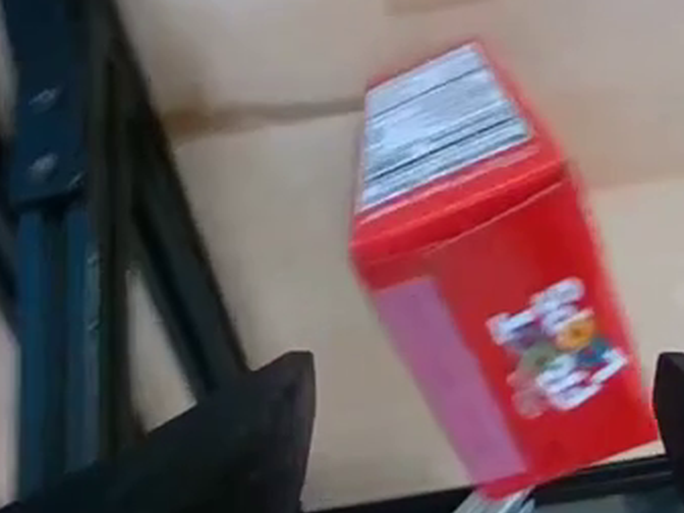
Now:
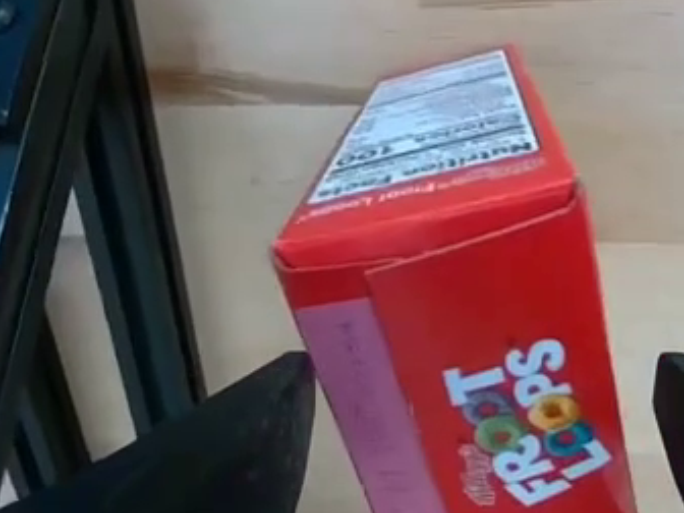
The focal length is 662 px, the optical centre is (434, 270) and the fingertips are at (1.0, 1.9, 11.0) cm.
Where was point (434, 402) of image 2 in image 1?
[486, 344]
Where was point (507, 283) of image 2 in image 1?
[530, 242]
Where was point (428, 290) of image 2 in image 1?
[470, 260]
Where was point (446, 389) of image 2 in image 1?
[494, 333]
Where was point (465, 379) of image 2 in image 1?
[509, 320]
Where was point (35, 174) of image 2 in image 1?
[104, 225]
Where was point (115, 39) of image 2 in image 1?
[133, 95]
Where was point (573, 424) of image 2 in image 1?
[593, 340]
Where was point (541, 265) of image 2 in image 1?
[550, 226]
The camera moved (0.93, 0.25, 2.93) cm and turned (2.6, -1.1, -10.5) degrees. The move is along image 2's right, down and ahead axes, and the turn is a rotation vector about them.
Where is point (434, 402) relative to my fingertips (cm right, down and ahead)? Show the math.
Match in image 1: (486, 344)
Lens distortion: small
Corrected for the turn = (486, 344) rotated by (-2.6, 1.1, 10.5) degrees = (482, 384)
Shift in x = 482 - 434 = 48 px
Pixels from centre = 482 - 434 = 48 px
Depth = (focal length · move right - pixels from centre · move ahead) / shift = (662 · 0.93 - 48 · 2.93) / 48 = (615.66 - 140.64) / 48 = 475.02 / 48 = 9.9 cm
Right of the camera = (x - centre x) · depth / focal length = (434 - 434) · 9.9 / 662 = 0.0 cm
Down from the camera = (y - centre y) · depth / focal length = (402 - 270) · 9.9 / 662 = 2.0 cm
From the fingertips = (right, down, depth) - fingertips = (0.0, 2.0, 9.9) - (1.0, 1.9, 11.0) = (-1.0, 0.1, -1.1) cm
Between the fingers? yes
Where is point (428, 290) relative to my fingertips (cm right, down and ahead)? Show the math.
Match in image 1: (470, 260)
Lens distortion: small
Corrected for the turn = (470, 260) rotated by (-2.6, 1.1, 10.5) degrees = (481, 298)
Shift in x = 481 - 428 = 53 px
Pixels from centre = 481 - 434 = 47 px
Depth = (focal length · move right - pixels from centre · move ahead) / shift = (662 · 0.93 - 47 · 2.93) / 53 = (615.66 - 137.71) / 53 = 477.95 / 53 = 9.0 cm
Right of the camera = (x - centre x) · depth / focal length = (428 - 434) · 9.0 / 662 = -0.1 cm
Down from the camera = (y - centre y) · depth / focal length = (290 - 270) · 9.0 / 662 = 0.3 cm
From the fingertips = (right, down, depth) - fingertips = (-0.1, 0.3, 9.0) - (1.0, 1.9, 11.0) = (-1.1, -1.6, -2.0) cm
Between the fingers? no
